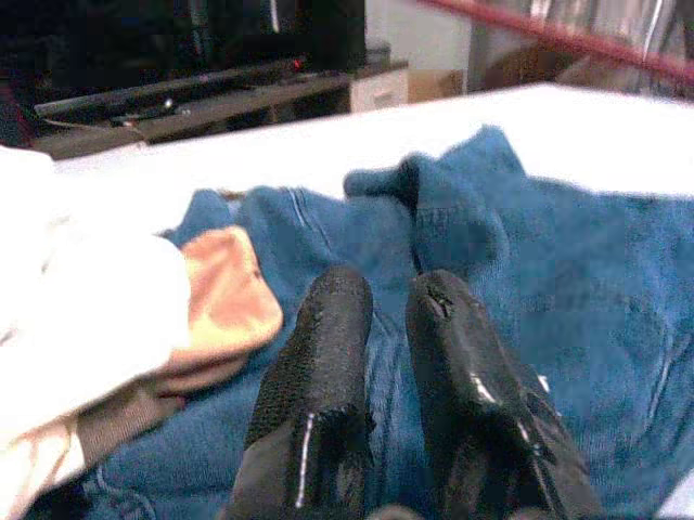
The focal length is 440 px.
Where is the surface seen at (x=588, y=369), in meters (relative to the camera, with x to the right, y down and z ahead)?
(0.075, 0.034, 0.140)

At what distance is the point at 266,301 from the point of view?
212 mm

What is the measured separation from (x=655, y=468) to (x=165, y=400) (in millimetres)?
162

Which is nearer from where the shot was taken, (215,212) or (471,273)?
(471,273)

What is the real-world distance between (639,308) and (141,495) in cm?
18.0

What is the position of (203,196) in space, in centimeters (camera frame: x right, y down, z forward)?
(-9.7, -4.4, 28.3)

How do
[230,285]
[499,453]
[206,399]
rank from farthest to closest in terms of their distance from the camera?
[230,285] → [206,399] → [499,453]

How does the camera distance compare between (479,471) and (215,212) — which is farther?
(215,212)

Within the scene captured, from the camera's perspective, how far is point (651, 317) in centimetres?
15.3

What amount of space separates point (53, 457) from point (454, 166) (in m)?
0.258

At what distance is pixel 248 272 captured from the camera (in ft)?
0.743

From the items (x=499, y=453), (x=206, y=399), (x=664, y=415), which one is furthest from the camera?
(x=206, y=399)

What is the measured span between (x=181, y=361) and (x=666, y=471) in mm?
167

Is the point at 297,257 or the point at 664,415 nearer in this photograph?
the point at 664,415

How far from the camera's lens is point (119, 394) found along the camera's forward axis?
0.511 ft

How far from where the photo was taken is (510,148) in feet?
1.092

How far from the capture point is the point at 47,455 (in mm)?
132

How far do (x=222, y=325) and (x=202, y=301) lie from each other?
0.028 m

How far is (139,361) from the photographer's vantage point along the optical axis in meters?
0.169

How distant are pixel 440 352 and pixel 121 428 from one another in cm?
12.7

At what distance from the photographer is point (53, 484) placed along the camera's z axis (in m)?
0.130

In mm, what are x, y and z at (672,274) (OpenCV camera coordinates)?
(126, 4, 172)

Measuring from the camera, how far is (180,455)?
0.457ft
